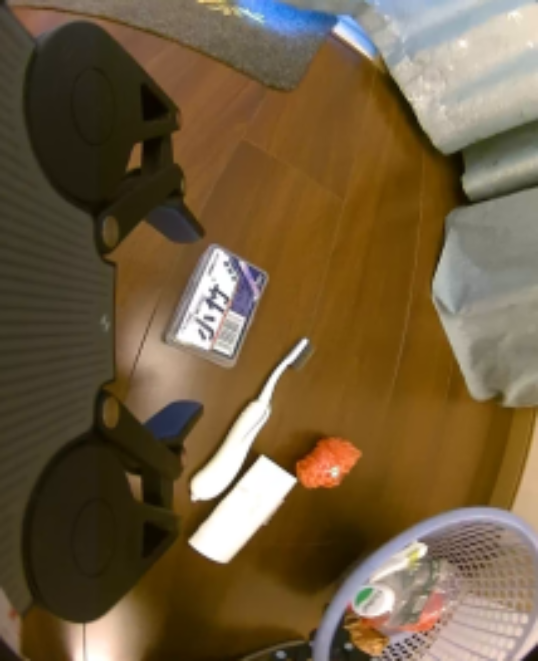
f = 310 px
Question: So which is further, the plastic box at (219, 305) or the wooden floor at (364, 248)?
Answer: wooden floor

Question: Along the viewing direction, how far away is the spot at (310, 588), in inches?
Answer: 10.7

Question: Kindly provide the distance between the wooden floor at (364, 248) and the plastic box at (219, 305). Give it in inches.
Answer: 8.2

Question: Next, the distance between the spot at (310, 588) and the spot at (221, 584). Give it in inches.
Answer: 4.9

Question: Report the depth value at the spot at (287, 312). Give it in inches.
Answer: 11.6

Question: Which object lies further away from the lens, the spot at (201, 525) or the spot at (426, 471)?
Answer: spot at (426, 471)

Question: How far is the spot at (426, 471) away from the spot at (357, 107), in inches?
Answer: 23.5

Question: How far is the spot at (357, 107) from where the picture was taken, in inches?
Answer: 15.5

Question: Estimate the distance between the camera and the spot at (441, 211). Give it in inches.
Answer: 17.6

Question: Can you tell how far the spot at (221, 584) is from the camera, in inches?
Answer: 8.9

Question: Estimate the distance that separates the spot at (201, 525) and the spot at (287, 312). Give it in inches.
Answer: 8.3

